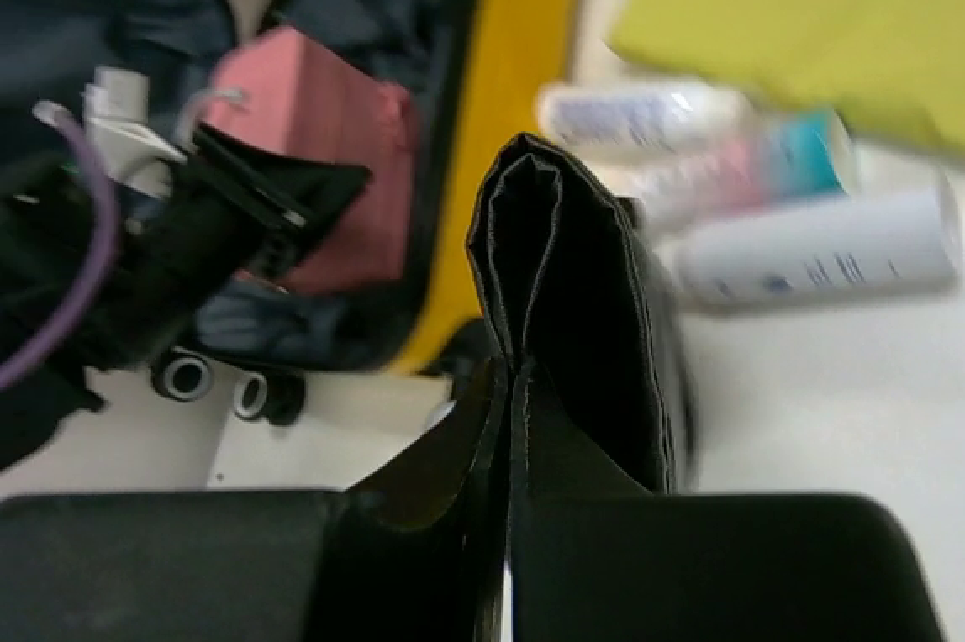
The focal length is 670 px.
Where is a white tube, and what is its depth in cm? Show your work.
Pixel: (831, 246)
Edges: (671, 273), (957, 230)
Size in pixels = √((957 - 671)² + (273 - 230)²) = 289 px
Actual size ≈ 13.4 cm
Distance from the camera = focal length · actual size / size in pixels = 670 · 13.4 / 289 = 31.1 cm
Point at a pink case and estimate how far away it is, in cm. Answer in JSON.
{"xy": [311, 110], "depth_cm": 51.1}
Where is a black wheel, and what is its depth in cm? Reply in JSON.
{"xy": [180, 375], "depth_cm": 75.0}
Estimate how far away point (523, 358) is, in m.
0.14
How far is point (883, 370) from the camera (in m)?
0.31
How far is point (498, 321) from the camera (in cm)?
14.1
